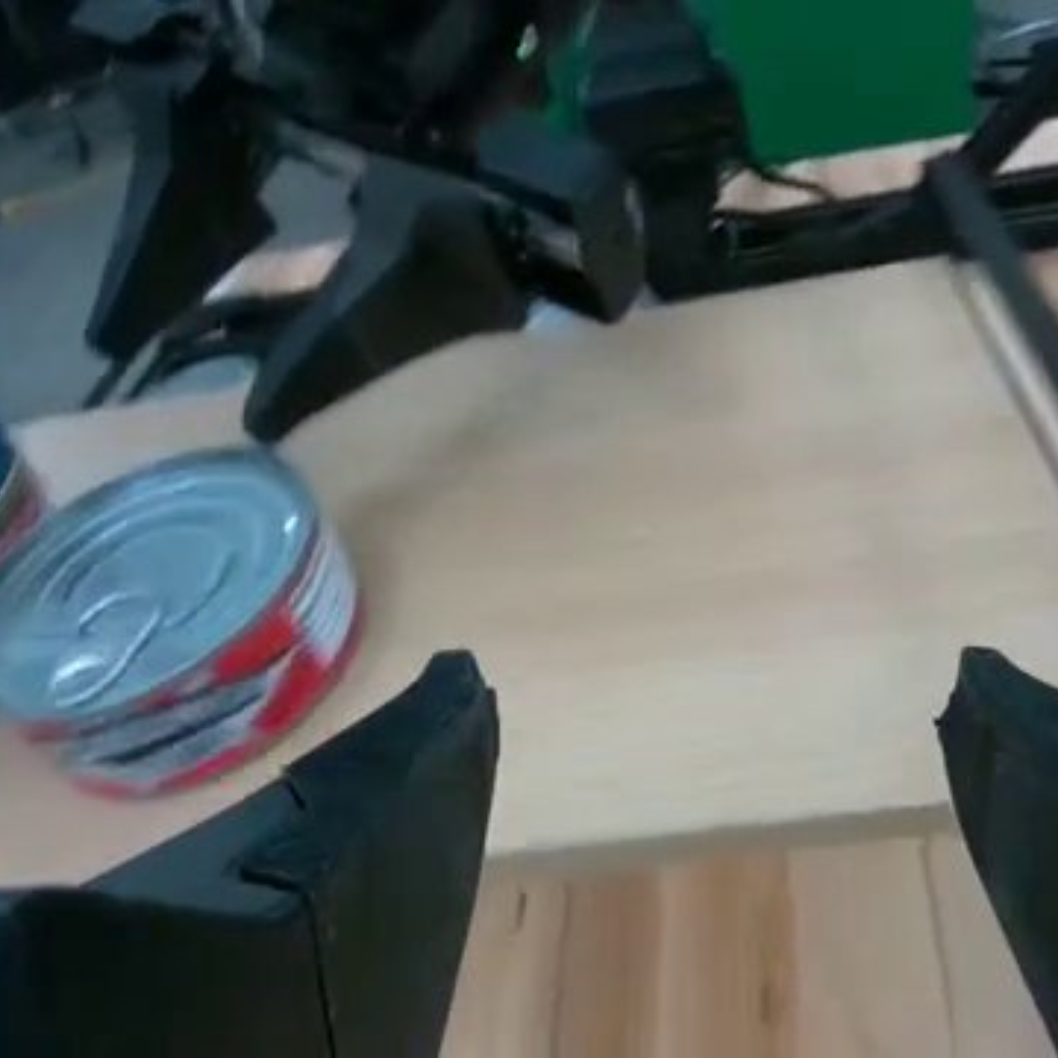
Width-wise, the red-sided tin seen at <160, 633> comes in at 3.0 in.
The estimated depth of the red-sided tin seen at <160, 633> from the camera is 7.9 in.
